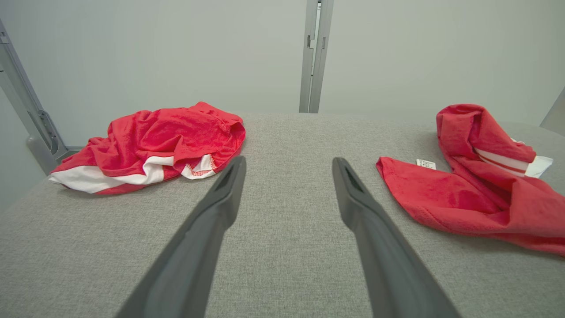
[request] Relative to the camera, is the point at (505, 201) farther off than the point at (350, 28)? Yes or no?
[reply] no
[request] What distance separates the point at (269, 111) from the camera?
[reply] 80.8 cm
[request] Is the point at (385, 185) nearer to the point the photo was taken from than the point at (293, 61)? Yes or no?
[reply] yes
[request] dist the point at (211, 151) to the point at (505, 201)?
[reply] 37.0 cm
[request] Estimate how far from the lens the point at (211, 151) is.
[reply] 31.0 cm
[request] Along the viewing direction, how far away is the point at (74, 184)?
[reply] 23.9 cm
